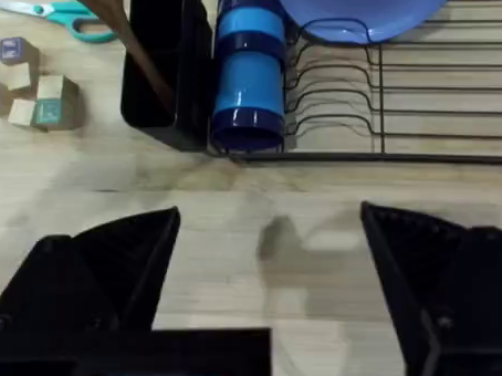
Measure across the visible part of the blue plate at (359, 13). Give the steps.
Real size ≈ 15.1 cm
Opposite edges: (288, 14), (432, 14)
Size in pixels = 432 − 288 = 144 px
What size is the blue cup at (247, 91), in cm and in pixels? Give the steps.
Real size ≈ 10.7 cm
Opposite edges: (247, 51), (247, 150)
Size in pixels = 150 − 51 = 99 px
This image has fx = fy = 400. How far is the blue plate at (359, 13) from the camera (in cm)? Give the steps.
Depth = focal length × real size ÷ size in pixels = 400 × 15.1 ÷ 144 = 41.9 cm
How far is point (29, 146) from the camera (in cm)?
50.1
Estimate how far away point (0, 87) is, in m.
0.487
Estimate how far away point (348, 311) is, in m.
0.426
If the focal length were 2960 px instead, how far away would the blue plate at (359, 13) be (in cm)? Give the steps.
Depth = focal length × real size ÷ size in pixels = 2960 × 15.1 ÷ 144 = 310.4 cm
